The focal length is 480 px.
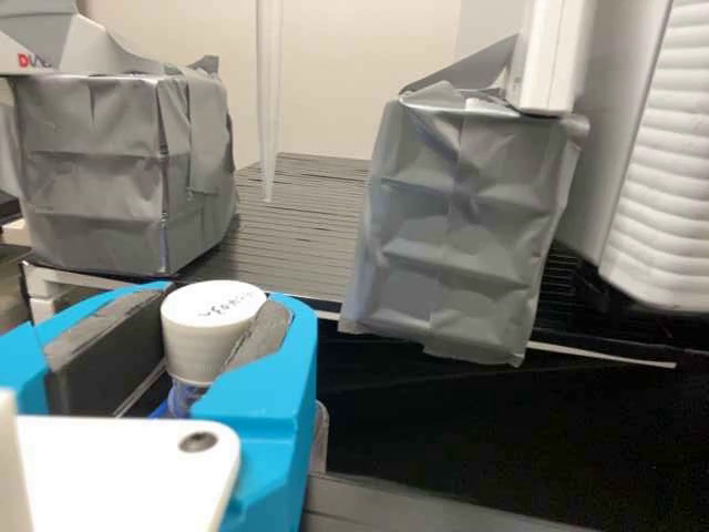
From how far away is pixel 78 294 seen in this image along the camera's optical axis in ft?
1.099

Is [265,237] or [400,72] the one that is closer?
[265,237]

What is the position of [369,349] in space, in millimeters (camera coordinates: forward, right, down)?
(527, 17, 91)

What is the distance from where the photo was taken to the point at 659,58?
19.8 cm

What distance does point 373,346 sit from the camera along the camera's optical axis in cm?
53.0

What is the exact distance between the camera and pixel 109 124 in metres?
0.264

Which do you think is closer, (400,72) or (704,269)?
(704,269)

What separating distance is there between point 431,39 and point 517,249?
0.591 m

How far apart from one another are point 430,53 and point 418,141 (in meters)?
0.577

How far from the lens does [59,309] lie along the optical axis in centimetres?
32.8

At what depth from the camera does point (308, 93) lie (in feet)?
2.581

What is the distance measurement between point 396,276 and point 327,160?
0.545m

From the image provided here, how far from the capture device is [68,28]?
28.2 centimetres

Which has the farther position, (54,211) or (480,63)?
(54,211)

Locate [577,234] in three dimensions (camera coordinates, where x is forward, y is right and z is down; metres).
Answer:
(0.255, 0.117, -0.017)

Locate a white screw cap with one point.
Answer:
[212, 315]

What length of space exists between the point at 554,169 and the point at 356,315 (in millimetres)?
117

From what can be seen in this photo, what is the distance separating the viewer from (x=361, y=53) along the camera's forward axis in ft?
2.445
